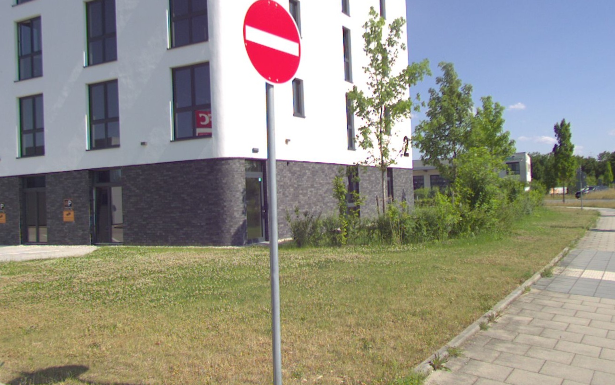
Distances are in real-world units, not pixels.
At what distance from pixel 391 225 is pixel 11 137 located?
16.7 metres

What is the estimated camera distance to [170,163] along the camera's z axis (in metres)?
16.2

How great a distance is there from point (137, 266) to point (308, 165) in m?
9.55

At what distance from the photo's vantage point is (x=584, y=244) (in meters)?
12.6

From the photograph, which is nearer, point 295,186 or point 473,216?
point 473,216

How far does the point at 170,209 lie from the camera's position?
53.3 ft

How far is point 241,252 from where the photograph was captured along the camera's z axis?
13751mm

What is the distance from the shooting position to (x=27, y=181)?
63.2 ft

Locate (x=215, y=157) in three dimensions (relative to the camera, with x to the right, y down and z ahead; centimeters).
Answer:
(-305, -113, 1549)

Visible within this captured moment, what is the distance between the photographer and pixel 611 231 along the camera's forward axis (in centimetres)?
1687

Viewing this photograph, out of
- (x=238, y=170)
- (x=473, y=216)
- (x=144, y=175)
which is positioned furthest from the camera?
(x=144, y=175)

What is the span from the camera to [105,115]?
1765cm

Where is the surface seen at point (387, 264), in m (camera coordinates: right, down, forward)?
(1.53, 1.33, 9.15)

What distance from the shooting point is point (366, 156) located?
23.8 meters

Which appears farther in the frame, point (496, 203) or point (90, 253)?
point (90, 253)

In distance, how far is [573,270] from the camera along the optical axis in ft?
27.8

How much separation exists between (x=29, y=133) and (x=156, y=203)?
747cm

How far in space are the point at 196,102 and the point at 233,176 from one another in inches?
120

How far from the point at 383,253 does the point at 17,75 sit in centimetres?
1766

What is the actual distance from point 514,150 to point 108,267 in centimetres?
2199

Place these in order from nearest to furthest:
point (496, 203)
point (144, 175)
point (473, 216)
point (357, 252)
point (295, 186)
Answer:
point (357, 252) → point (473, 216) → point (496, 203) → point (144, 175) → point (295, 186)

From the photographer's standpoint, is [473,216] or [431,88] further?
[431,88]

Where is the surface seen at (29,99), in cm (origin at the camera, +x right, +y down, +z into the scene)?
(-1182, -385, 1942)
